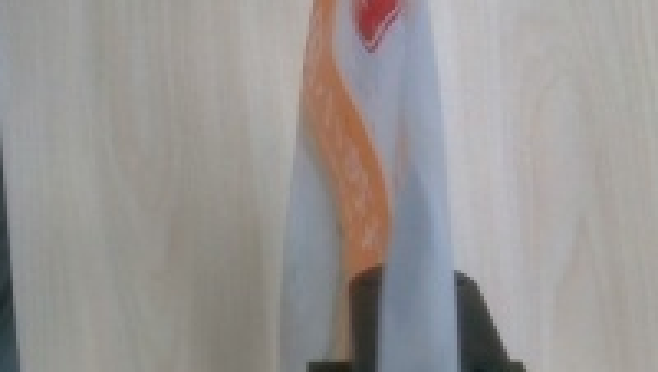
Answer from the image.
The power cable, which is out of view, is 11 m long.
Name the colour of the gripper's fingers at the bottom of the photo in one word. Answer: Black
depth from camera for the spot at column 238, row 153 Answer: 329 mm
How far is the spot at column 123, row 100 from me, looking through this camera? Answer: 329 mm
Which object lies further away from the lens, the spot at column 1, row 357 or the pouch at column 379, row 123? Answer: the spot at column 1, row 357
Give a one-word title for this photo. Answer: Packet
Depth of the spot at column 169, row 179 from the viewer? Answer: 324 mm
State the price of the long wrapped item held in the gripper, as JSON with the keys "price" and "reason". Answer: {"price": null, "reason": "The photo can't show what the item cost."}
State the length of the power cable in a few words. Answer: 11 m long
